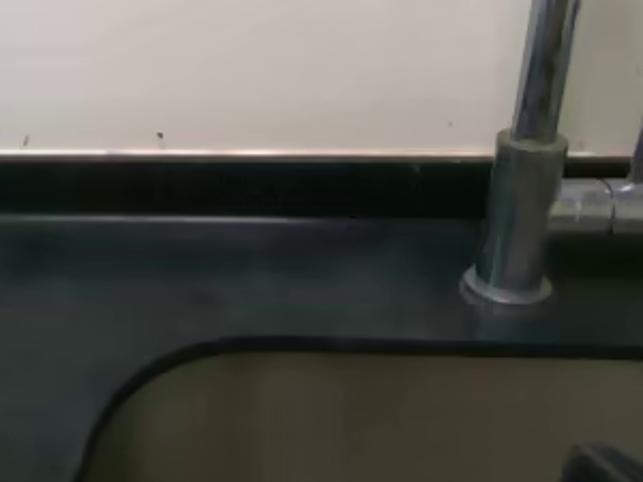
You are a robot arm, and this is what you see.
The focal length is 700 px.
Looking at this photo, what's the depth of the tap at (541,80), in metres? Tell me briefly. Roughly 0.375 m.
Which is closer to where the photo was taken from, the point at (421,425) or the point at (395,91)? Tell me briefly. Going with the point at (421,425).
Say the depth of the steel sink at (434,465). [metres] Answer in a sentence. The steel sink at (434,465) sits about 0.421 m away.
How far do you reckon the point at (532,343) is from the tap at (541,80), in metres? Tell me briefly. 0.138 m
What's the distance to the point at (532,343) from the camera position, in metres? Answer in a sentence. That's 0.394 m.
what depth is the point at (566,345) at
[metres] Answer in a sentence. The point at (566,345) sits about 0.395 m away.
